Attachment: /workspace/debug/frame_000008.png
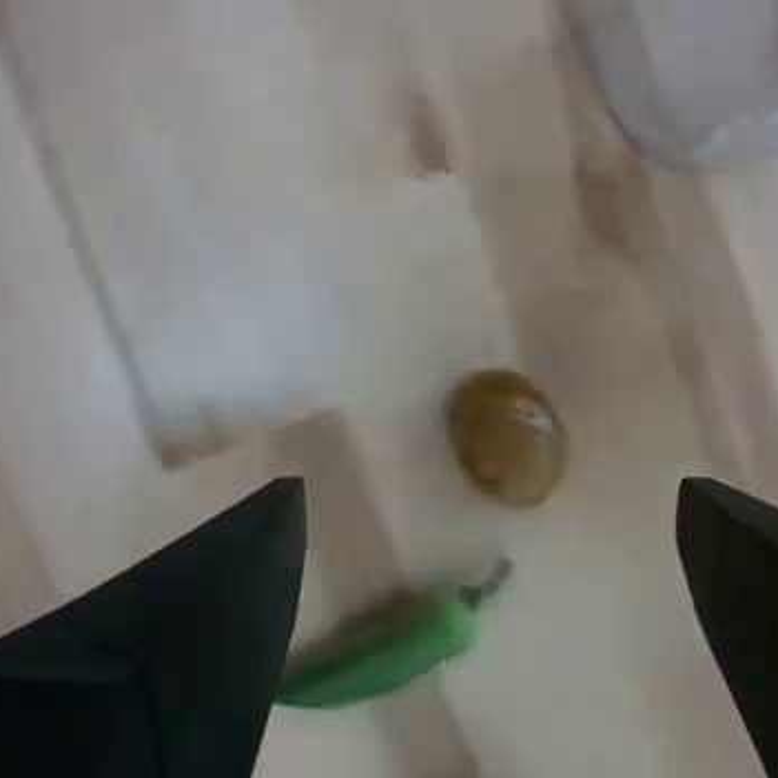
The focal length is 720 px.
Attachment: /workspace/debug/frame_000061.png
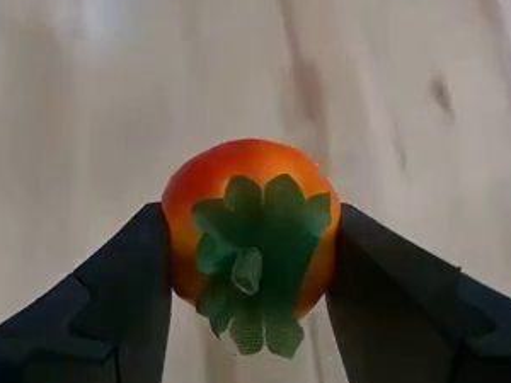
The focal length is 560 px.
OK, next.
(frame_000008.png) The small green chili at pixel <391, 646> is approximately seventeen millimetres in width.
